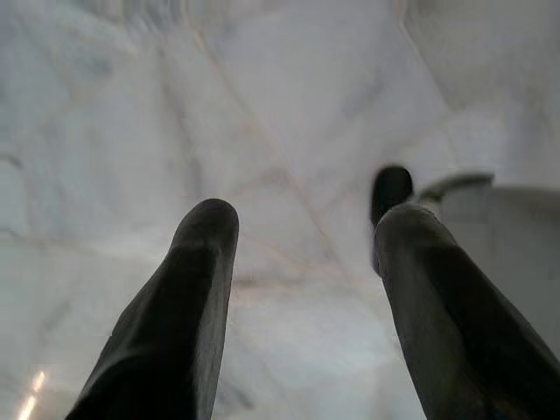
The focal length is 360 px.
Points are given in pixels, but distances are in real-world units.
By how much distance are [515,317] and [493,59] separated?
0.65 m

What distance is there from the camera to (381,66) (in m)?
0.59

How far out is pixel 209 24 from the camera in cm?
60.8

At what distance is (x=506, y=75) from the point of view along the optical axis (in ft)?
1.88

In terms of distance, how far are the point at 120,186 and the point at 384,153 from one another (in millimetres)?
481

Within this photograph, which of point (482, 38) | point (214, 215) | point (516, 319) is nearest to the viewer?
point (516, 319)

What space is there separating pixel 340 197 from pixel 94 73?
495mm

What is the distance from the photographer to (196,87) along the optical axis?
623 mm

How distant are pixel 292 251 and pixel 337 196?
0.415ft

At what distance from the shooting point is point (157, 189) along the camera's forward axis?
0.65 m

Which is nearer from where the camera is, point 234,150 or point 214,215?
point 214,215

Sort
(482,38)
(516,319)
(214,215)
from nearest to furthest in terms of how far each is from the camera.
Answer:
(516,319) < (214,215) < (482,38)

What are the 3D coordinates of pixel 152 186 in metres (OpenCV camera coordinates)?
(-0.237, -0.041, 0.654)

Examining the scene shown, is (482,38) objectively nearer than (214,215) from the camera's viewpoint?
No

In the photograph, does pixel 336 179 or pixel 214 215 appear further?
pixel 336 179

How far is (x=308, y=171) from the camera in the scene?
62.0 centimetres

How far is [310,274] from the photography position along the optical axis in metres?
0.64

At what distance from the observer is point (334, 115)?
0.60 meters

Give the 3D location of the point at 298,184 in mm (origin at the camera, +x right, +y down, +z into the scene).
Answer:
(30, -43, 625)

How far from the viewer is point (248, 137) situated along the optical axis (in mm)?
624

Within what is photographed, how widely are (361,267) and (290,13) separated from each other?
451 millimetres

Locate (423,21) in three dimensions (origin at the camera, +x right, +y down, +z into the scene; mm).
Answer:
(232, -306, 576)

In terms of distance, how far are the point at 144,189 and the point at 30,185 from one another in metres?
0.23
